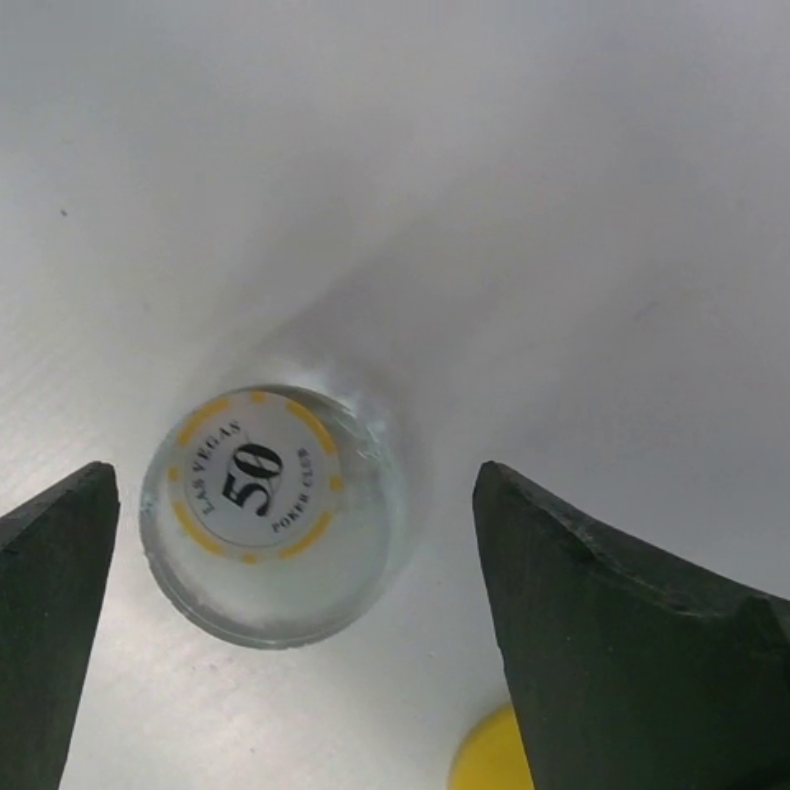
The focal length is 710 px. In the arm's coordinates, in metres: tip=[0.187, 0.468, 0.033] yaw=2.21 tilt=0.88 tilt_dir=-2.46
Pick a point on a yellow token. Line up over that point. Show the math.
Yellow token: at (489, 739)
Spot straight below the gripper: (301, 464)
Gap right in the picture ≈ 0.046 m
Gap up in the picture ≈ -0.068 m
Picture right, in the arm's axes = (cos(yaw), sin(yaw)) = (cos(2.21), sin(2.21)) = (-0.597, 0.803)
Picture up, in the arm's axes = (-sin(yaw), cos(yaw)) = (-0.803, -0.597)
Move = gap right × picture right + gap up × picture up = 0.046 × (-0.597, 0.803) + (-0.068) × (-0.803, -0.597) = (0.027, 0.078) m
New position = tip + move = (0.187, 0.468) + (0.027, 0.078) = (0.214, 0.546) m
Distance to move = √(0.027² + 0.078²) = 0.083 m
Lined up before moving (within 0.02 m)? 0.083 ≥ 0.02, so no
